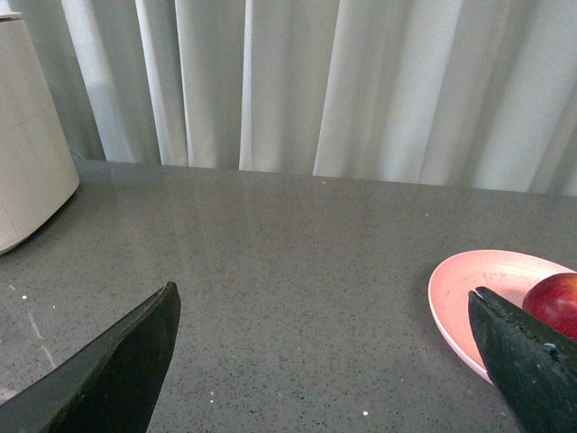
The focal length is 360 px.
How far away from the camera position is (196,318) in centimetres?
41.0

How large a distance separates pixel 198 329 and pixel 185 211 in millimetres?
274

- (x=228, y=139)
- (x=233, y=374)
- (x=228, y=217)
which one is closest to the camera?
(x=233, y=374)

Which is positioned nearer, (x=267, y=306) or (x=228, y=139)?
(x=267, y=306)

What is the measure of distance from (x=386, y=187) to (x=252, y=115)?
29.0 centimetres

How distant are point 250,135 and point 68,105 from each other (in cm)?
40.3

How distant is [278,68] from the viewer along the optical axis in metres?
0.629

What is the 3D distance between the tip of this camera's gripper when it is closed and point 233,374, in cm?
28.5

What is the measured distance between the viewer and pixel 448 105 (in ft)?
2.033

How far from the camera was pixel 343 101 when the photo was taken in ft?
2.110

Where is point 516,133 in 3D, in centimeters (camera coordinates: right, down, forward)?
(40.3, -15.5, 63.0)

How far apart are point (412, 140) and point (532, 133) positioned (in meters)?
0.200

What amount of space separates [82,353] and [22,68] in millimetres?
595

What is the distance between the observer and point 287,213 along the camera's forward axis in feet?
2.008

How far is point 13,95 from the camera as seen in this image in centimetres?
48.5

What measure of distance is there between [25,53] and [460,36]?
2.127ft

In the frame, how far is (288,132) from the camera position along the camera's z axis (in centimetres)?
71.2

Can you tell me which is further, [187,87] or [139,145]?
[139,145]

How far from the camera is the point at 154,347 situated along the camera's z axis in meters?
0.085

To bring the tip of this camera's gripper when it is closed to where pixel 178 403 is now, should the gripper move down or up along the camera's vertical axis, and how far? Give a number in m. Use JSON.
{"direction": "down", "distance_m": 0.143}

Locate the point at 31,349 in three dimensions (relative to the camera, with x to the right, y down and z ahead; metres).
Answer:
(-0.271, 0.135, 0.376)

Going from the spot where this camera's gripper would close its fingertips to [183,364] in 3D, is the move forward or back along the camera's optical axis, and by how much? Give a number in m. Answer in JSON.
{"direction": "forward", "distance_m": 0.256}

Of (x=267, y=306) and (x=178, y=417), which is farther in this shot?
(x=267, y=306)

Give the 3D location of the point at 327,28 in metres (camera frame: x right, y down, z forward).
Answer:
(0.067, -0.325, 0.601)

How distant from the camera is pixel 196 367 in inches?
14.02

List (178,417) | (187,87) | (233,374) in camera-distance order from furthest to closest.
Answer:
1. (187,87)
2. (233,374)
3. (178,417)

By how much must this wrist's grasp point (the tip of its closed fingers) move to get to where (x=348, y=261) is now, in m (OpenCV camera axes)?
(0.075, 0.033, 0.399)
